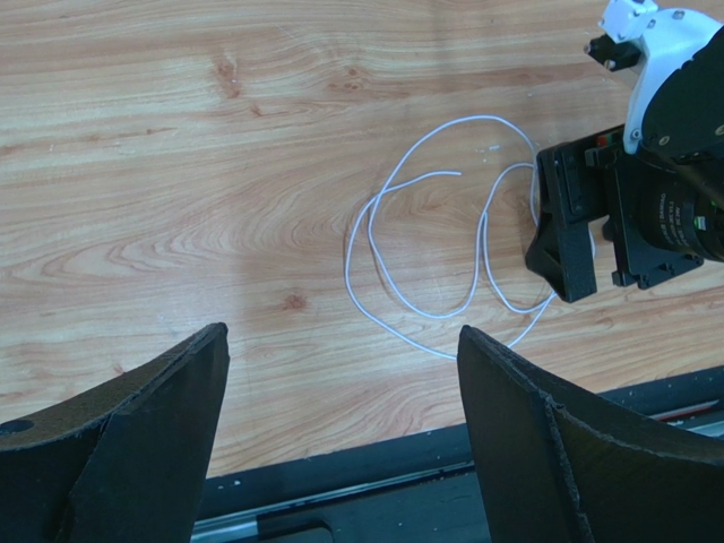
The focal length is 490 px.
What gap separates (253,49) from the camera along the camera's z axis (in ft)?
1.158

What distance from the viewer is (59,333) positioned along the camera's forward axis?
1.070ft

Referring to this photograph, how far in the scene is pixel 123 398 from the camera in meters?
0.085

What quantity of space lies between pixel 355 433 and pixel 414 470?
6.0cm

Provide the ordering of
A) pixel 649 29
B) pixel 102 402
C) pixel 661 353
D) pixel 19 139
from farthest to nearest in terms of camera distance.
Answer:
1. pixel 661 353
2. pixel 19 139
3. pixel 649 29
4. pixel 102 402

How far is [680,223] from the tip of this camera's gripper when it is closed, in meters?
0.214

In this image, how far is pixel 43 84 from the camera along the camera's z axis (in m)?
0.324

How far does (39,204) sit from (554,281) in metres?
0.365

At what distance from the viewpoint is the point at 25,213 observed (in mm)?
322

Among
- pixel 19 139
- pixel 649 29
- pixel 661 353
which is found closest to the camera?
pixel 649 29

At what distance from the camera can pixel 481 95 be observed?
389mm

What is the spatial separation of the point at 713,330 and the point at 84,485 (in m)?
0.507

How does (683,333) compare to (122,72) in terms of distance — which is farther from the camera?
(683,333)

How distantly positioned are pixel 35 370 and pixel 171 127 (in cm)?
19.2

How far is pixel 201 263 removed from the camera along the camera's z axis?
0.346 meters

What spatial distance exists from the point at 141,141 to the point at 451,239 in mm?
239

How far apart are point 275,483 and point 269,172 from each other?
0.231 meters

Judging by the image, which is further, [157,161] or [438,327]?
[438,327]

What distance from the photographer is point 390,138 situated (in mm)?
374

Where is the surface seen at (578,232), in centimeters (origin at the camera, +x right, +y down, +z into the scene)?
(13.6, -2.4, 31.0)

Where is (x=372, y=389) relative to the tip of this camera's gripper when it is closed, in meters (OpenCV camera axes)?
(0.014, 0.070, 0.223)

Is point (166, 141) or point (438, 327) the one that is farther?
point (438, 327)

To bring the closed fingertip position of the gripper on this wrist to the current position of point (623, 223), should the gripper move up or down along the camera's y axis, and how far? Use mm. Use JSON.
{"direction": "up", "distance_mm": 48}

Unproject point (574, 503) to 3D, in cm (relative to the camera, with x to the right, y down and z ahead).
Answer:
(3.2, 3.5, 7.4)

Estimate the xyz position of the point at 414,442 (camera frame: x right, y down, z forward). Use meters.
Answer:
(0.041, 0.134, 0.382)

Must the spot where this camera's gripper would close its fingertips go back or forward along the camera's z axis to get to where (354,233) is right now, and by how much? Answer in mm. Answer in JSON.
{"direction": "forward", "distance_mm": 219}

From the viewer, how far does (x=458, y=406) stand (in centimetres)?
38.6
